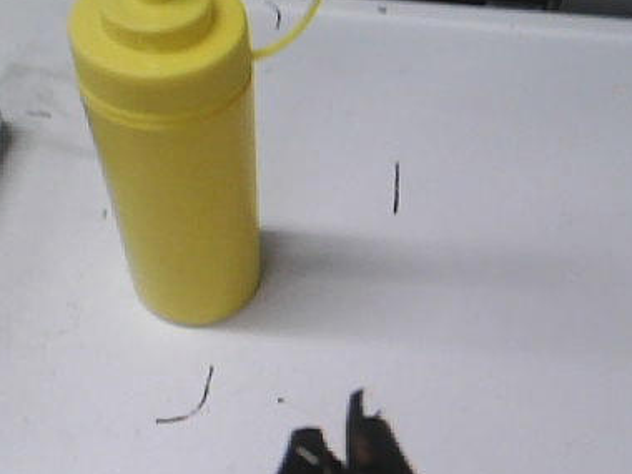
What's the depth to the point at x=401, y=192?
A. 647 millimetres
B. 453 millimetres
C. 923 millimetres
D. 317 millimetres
B.
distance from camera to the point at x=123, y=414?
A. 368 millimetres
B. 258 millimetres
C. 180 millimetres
A.
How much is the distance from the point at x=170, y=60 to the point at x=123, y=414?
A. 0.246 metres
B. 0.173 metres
B.
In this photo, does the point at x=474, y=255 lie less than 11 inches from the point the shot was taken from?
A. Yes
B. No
B.
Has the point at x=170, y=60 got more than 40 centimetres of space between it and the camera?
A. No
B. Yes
A.
